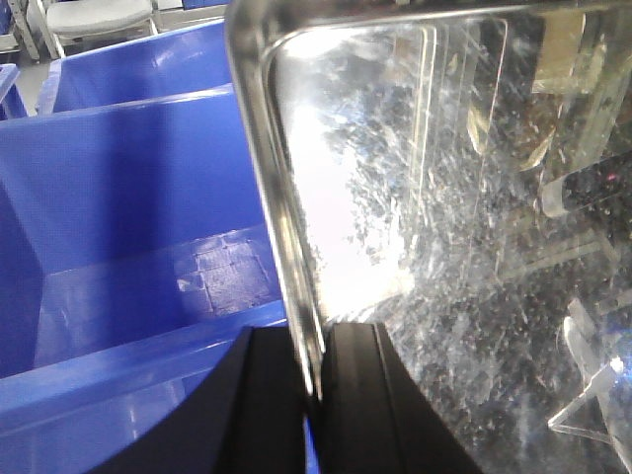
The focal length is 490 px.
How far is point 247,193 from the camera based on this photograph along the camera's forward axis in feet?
1.987

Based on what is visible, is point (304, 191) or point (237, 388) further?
point (304, 191)

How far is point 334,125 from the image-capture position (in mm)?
169

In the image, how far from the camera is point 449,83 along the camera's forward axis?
18.3 centimetres

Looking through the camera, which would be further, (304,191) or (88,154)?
(88,154)

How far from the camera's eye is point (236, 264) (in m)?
0.568

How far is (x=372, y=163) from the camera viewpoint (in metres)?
0.175

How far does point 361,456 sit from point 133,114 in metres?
0.499

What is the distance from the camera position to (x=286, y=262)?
149mm

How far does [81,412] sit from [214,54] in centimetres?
74.7

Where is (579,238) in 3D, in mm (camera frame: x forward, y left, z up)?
(198, -111, -9)

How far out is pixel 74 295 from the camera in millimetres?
504

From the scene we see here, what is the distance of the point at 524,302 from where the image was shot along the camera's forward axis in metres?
0.187

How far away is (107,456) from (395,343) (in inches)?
7.68

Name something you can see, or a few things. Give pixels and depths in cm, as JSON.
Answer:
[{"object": "silver tray", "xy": [414, 197], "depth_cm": 18.0}]

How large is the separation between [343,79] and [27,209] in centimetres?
43.5

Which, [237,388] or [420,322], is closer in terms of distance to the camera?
[237,388]

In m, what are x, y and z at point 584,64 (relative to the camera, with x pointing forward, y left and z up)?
(0.200, -0.113, 0.061)
